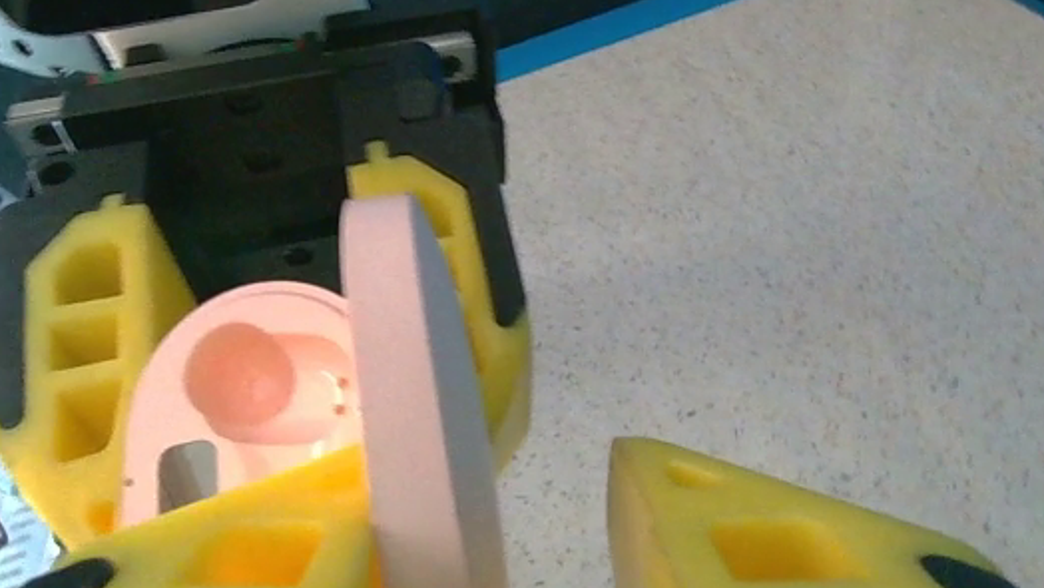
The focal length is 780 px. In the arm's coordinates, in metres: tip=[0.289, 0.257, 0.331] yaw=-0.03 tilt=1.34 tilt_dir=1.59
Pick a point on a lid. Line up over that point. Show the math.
Lid: at (427, 441)
Where the gripper would land: (510, 477)
Gap right in the picture ≈ -0.003 m
Gap up in the picture ≈ -0.009 m, ignoring height (the point only appears above the landing spot because of the viewpoint)
Picture right, in the arm's axes = (cos(yaw), sin(yaw)) = (cos(-0.03), sin(-0.03)) = (1.000, -0.030)
Picture up, in the arm's axes = (-sin(yaw), cos(yaw)) = (0.030, 1.000)
Move = gap right * picture right + gap up * picture up = -0.003 * (1.000, -0.030) + (-0.009) * (0.030, 1.000) = (-0.003, -0.009) m
Target = tip + move = (0.289, 0.257) + (-0.003, -0.009) = (0.286, 0.248) m
Length of the move = sqrt((-0.003)^2 + (-0.009)^2) = 0.009 m
Lined up before moving (within 0.02 m)? 0.009 < 0.02, so yes
